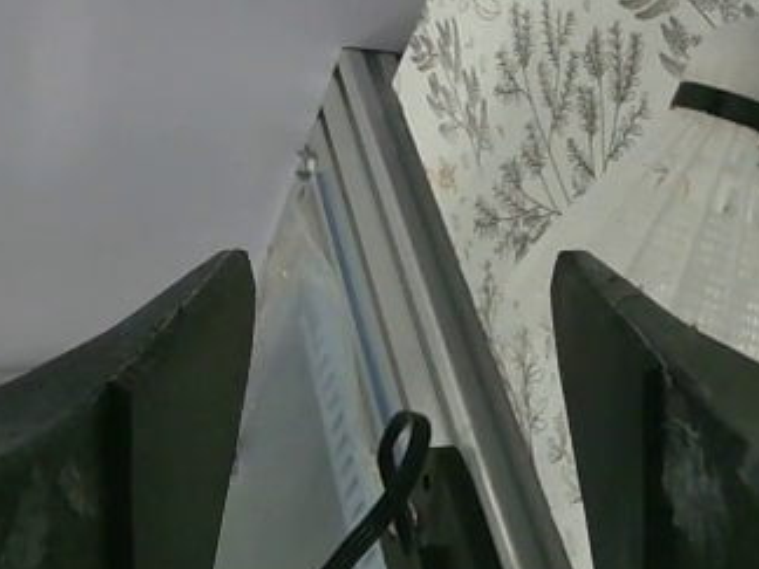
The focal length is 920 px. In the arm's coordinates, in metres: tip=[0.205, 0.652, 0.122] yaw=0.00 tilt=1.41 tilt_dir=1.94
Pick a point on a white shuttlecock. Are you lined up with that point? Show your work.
White shuttlecock: pixel (692, 218)
Spot straight below the gripper: (733, 299)
Gap right in the picture: about -0.002 m
Gap up in the picture: about 0.016 m
Picture right, in the arm's axes = (cos(yaw), sin(yaw)) = (cos(0.00), sin(0.00)) = (1.000, 0.000)
Picture up, in the arm's axes = (-sin(yaw), cos(yaw)) = (0.000, 1.000)
Move = gap right * picture right + gap up * picture up = -0.002 * (1.000, 0.000) + 0.016 * (0.000, 1.000) = (-0.002, 0.016) m
New position = tip + move = (0.205, 0.652) + (-0.002, 0.016) = (0.203, 0.668) m
Distance to move = sqrt((-0.002)^2 + 0.016^2) = 0.016 m
Lined up (within 0.02 m)? 0.016 < 0.02, so yes
